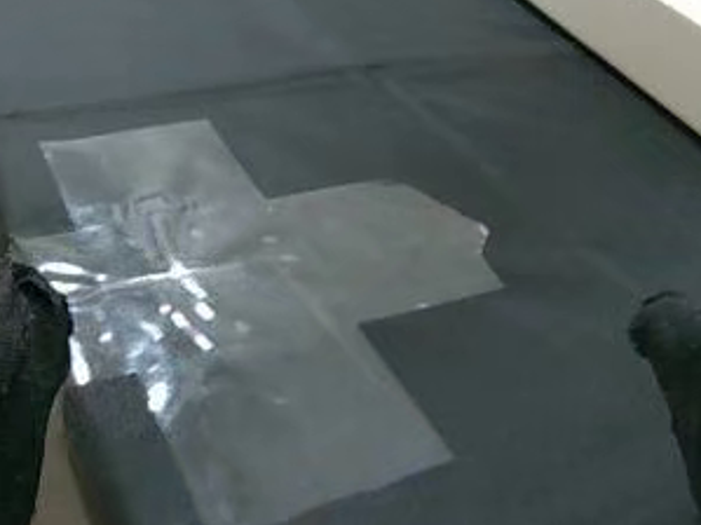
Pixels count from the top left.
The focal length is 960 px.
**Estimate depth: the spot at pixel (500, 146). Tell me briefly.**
I'd say 32.7 centimetres.

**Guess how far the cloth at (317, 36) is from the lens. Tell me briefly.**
38.0 centimetres, roughly.

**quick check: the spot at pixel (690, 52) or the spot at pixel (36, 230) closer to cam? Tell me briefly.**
The spot at pixel (36, 230) is nearer.

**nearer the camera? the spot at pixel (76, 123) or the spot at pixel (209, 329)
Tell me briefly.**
Looks like the spot at pixel (209, 329).

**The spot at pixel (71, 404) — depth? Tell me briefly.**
That's 21.1 centimetres.

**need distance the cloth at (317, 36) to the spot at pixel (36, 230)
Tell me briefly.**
That's roughly 16.5 centimetres.

